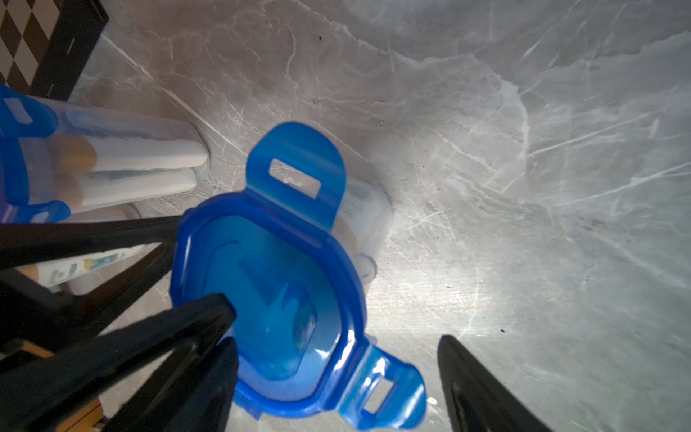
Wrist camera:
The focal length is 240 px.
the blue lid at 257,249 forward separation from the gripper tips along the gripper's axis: 1.1 centimetres
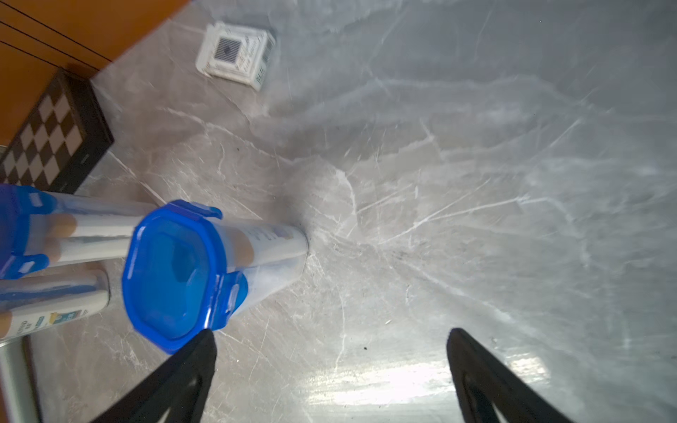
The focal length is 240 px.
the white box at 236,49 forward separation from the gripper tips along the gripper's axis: 30.6 centimetres
